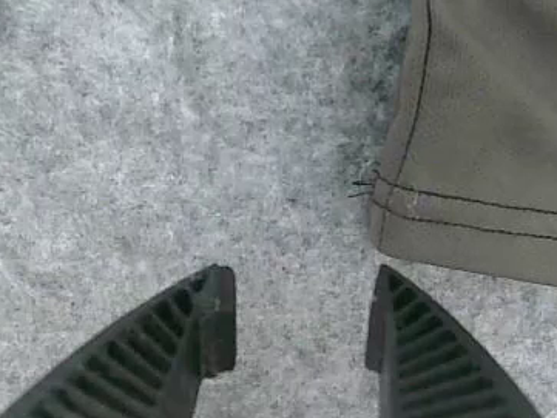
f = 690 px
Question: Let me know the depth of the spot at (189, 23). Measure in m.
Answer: 0.179 m

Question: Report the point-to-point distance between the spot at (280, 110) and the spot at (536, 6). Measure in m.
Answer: 0.069 m

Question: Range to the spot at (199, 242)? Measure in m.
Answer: 0.193 m

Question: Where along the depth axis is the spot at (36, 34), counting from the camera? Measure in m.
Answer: 0.177 m

